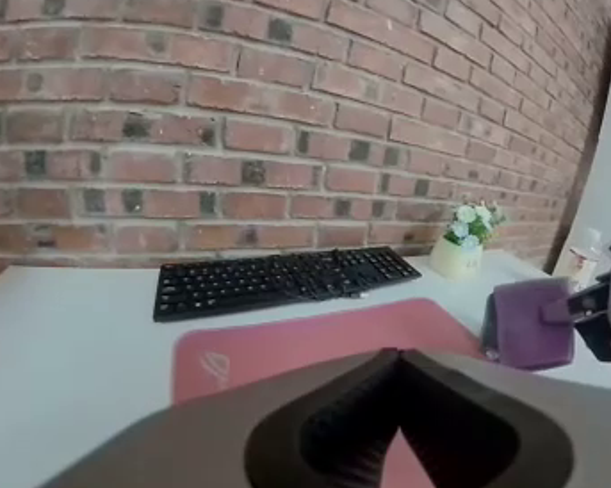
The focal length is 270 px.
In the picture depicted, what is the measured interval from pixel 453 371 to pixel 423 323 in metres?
0.346

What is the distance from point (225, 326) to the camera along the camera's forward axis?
1.202 ft

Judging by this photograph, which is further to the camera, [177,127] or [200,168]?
[200,168]

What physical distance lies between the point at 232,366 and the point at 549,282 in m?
0.416

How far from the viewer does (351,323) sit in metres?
0.386

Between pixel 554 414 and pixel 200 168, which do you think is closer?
pixel 554 414

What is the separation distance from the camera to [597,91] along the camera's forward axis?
0.625 metres

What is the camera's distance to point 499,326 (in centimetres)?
29.5

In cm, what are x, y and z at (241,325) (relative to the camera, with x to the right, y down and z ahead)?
(-8.8, 10.8, 37.2)

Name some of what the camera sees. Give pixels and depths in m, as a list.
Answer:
- cloth [528,323]: 0.269 m

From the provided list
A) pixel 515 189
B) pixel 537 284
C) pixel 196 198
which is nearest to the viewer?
pixel 537 284

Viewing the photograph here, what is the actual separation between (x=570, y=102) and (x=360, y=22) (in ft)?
3.069

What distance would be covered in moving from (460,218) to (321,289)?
0.296m

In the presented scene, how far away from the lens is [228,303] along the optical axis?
384mm

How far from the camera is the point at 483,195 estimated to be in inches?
25.65

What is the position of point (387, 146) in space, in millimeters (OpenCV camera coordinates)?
(160, -201, 511)

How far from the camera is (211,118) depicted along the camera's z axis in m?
0.412

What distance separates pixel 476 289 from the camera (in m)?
0.488
